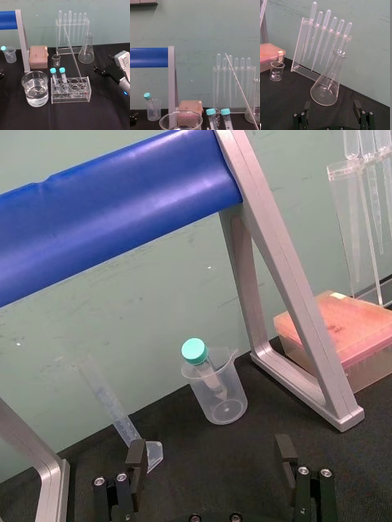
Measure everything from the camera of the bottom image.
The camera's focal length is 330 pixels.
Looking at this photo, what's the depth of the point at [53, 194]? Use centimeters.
22.6cm.
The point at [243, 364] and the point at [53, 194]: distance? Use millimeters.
302mm
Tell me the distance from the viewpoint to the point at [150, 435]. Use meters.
The depth is 0.384m.
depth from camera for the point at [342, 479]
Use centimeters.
Approximately 24.4cm.
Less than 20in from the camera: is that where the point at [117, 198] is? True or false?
true
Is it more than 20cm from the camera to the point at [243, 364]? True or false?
true
